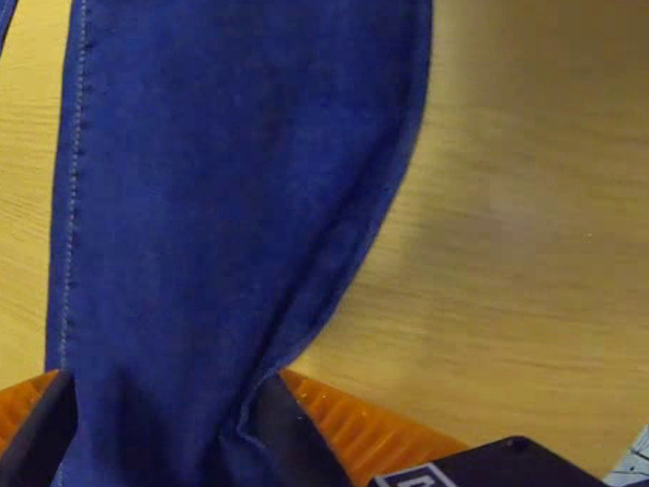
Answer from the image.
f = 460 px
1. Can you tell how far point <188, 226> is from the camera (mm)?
163
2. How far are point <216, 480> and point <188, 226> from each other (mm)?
119
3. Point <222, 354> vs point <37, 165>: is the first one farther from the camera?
No
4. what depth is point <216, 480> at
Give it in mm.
159
